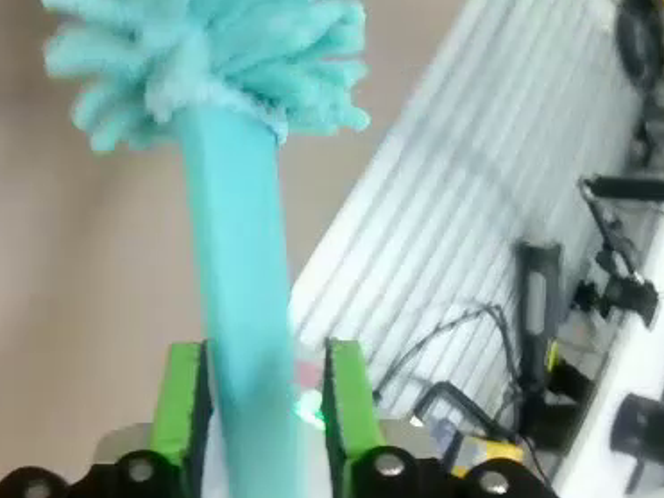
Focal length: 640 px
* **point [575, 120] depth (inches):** 30.5
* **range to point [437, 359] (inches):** 24.9
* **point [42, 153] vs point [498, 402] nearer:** point [42, 153]
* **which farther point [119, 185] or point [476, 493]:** point [119, 185]
